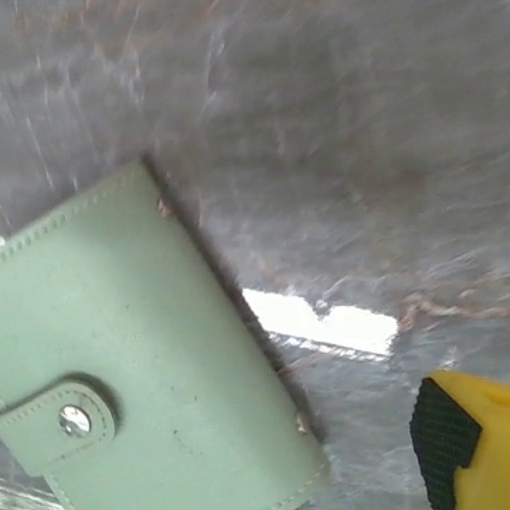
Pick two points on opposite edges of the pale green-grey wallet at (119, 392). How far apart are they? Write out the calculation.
True size ~ 7.8 cm
Endpoints: (16, 457), (240, 318)
Size in the image = sqrt((240 - 16)**2 + (457 - 318)**2) = 264 px
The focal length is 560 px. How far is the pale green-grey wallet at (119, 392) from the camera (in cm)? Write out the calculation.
Distance from the camera = focal length * true size / size in the image = 560 * 7.8 / 264 = 16.5 cm
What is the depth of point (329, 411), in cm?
16.4
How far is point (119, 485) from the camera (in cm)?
15.9
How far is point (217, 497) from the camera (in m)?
0.156
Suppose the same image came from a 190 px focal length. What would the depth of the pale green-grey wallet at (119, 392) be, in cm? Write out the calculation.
Distance from the camera = focal length * true size / size in the image = 190 * 7.8 / 264 = 5.6 cm
